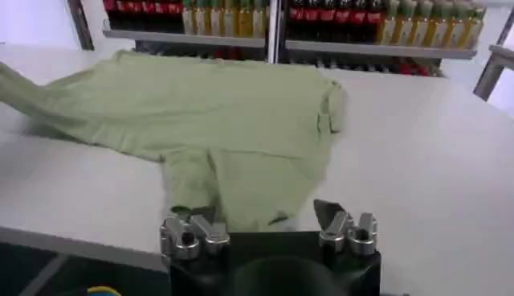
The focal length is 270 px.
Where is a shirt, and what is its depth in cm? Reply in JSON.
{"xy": [216, 113], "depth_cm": 43.6}
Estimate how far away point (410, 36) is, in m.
1.24
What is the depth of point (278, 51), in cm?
129.5
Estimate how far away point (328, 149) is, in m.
0.36
